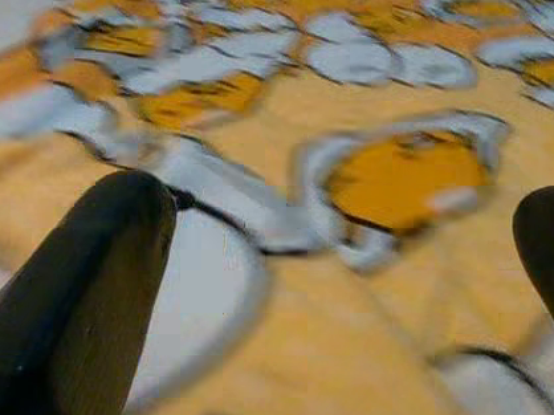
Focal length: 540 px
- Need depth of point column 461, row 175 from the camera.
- 39.4 centimetres
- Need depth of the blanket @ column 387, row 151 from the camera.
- 42.3 centimetres
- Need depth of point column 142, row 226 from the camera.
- 8.9 centimetres
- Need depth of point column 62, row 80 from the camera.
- 54.4 centimetres
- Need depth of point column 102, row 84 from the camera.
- 55.0 centimetres
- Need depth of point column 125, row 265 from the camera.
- 8.0 centimetres
